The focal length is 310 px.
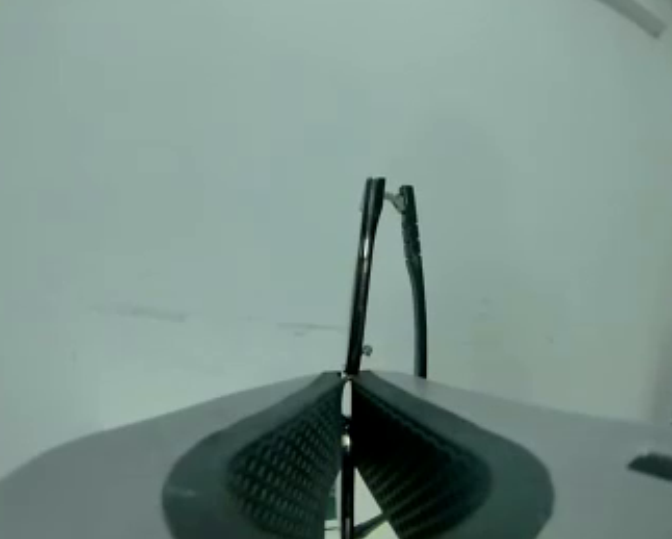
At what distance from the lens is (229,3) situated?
0.510 m

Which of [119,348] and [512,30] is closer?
[119,348]

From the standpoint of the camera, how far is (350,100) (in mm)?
569

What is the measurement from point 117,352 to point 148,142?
0.413m

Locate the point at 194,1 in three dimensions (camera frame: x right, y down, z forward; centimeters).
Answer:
(-31.4, -57.0, 49.7)

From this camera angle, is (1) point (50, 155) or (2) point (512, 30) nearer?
(1) point (50, 155)

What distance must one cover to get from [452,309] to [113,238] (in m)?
0.685

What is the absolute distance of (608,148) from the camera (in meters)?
0.679

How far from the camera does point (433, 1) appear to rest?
573 mm

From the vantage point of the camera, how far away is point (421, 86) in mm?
587

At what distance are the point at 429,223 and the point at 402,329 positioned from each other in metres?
0.219

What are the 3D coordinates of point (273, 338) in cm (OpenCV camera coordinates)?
(-11.6, 13.0, 58.4)

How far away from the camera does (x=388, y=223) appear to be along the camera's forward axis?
0.600 meters

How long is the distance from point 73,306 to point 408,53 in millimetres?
882

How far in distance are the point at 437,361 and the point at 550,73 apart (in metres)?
0.785

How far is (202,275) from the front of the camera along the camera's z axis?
0.557 meters

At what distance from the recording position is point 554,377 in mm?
689

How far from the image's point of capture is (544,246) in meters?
0.659

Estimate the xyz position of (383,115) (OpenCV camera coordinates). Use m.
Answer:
(0.098, -0.310, 0.581)

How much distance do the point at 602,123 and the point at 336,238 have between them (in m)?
0.839

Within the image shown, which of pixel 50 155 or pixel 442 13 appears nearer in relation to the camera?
pixel 50 155
